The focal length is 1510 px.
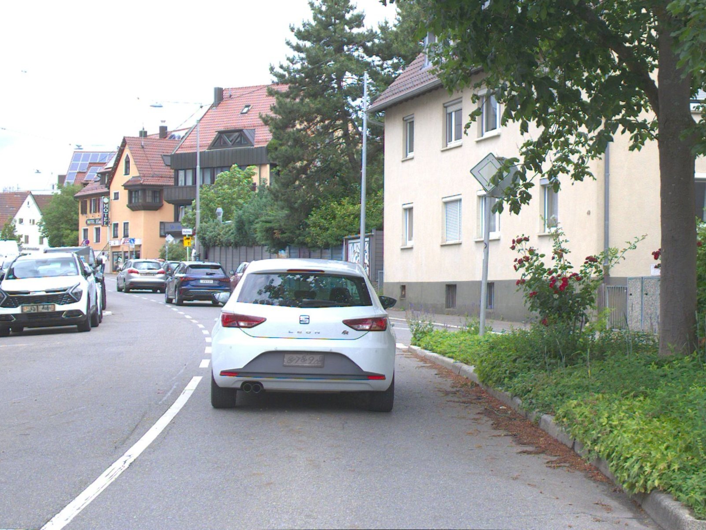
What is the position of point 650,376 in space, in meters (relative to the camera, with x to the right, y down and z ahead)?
(2.23, 0.83, 11.30)

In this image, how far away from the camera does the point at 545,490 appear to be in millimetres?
9497

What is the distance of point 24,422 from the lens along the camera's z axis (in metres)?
13.2

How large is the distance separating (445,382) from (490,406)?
286cm

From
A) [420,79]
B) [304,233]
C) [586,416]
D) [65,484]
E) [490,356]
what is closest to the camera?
[65,484]

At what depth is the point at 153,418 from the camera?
13.5 meters

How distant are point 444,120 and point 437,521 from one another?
3881cm

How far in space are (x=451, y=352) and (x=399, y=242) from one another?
2999 centimetres

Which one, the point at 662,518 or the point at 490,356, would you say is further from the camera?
the point at 490,356

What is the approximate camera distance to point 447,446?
1186 centimetres

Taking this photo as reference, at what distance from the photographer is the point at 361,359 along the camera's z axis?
43.6 ft

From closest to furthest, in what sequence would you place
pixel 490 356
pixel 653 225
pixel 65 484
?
pixel 65 484, pixel 490 356, pixel 653 225

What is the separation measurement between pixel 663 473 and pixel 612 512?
0.39 m

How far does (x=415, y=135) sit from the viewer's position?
162ft

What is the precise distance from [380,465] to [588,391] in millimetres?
3284

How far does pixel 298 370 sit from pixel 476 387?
4.40m

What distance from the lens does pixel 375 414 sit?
46.1 feet

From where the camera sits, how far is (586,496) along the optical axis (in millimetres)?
9322

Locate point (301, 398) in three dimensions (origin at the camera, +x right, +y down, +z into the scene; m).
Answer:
(-0.46, 1.18, 13.49)

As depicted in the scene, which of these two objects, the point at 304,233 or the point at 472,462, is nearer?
the point at 472,462

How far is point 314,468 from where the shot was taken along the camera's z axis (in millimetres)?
10340

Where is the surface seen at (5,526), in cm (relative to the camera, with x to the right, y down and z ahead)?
(-184, 138, 806)

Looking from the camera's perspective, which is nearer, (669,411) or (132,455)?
(669,411)
